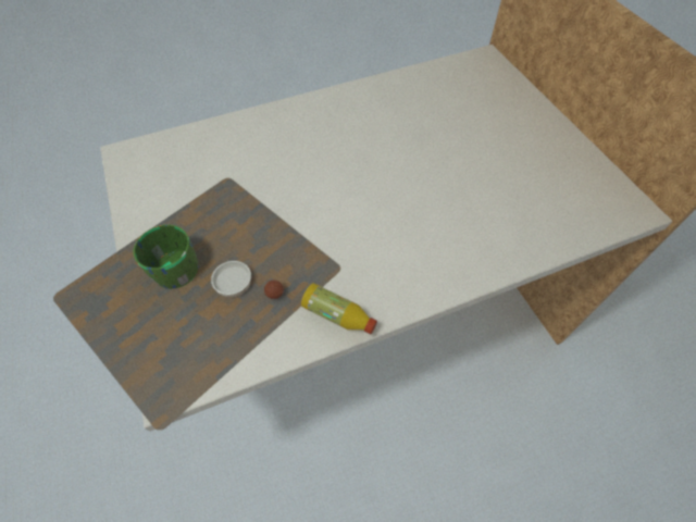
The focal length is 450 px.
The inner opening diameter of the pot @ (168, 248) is 4.0 inches.
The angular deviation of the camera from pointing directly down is 33 deg.
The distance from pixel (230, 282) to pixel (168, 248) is 6.3 inches.
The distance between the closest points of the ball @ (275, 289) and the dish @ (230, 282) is 1.4 inches.
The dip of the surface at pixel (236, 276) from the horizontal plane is 0 deg.
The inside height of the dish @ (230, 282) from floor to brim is 0.6 inches.
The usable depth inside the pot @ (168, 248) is 3.2 inches.
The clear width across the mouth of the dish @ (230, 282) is 2.9 inches.
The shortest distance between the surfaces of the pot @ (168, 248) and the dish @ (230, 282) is 1.6 inches.
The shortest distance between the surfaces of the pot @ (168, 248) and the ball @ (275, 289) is 6.0 inches.
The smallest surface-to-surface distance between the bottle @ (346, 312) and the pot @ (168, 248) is 9.4 inches.
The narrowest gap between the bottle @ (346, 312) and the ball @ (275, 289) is 2.0 inches.
